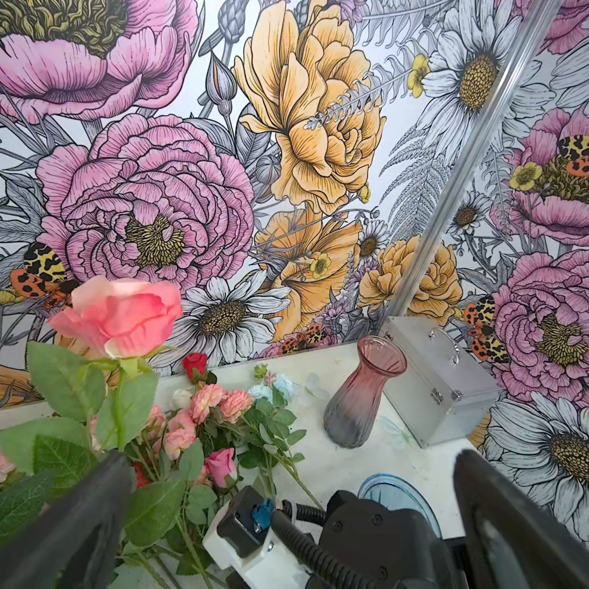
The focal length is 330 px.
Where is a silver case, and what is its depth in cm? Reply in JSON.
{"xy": [445, 393], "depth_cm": 70.6}
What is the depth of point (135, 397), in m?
0.237
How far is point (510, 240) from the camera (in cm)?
78.1
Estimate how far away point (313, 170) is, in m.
0.651
